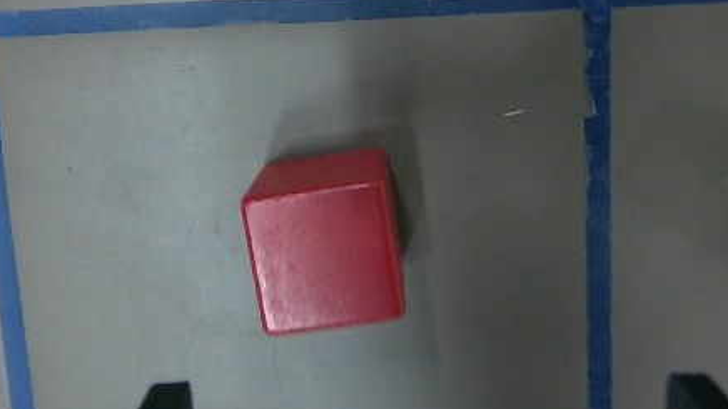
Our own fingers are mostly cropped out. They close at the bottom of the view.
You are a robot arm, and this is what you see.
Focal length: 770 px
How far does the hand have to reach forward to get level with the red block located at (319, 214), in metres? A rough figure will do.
0.10 metres
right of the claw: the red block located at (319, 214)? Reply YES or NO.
NO
